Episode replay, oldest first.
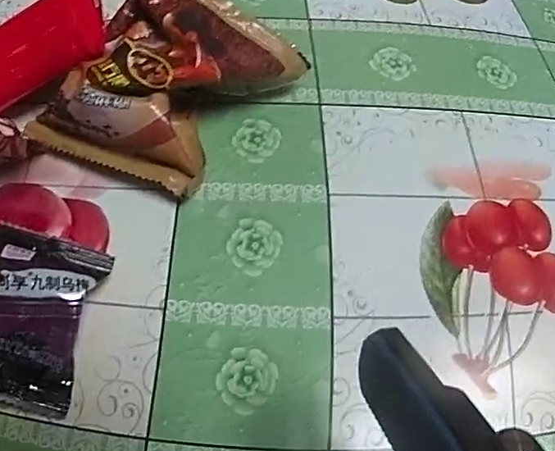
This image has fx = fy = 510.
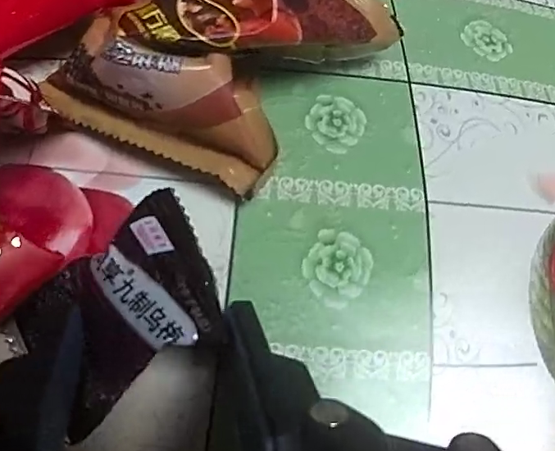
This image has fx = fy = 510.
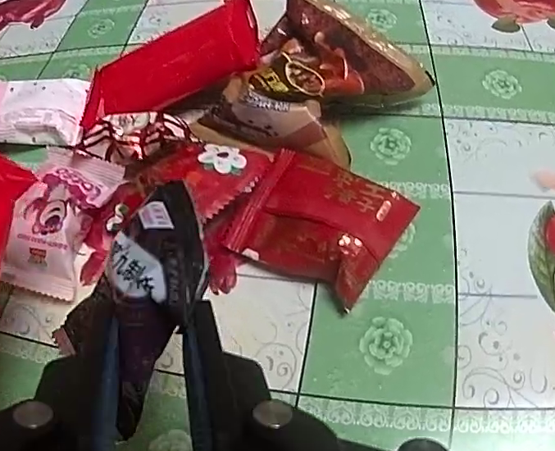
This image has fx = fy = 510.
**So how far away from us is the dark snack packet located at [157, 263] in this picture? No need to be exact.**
~11 centimeters

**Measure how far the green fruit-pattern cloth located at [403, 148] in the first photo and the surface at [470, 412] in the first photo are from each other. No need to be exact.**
~14 centimeters

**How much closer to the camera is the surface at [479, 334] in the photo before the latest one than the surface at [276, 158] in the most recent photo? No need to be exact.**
9 centimeters

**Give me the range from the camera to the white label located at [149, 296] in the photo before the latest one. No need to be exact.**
~10 centimeters

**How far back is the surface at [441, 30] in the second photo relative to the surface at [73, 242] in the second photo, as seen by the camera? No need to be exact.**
~5 centimeters

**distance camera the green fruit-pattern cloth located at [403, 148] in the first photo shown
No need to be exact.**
~21 centimeters

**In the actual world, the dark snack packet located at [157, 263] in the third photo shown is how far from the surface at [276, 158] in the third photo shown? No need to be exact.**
~12 centimeters

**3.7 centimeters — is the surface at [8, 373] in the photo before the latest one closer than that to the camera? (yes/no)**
no

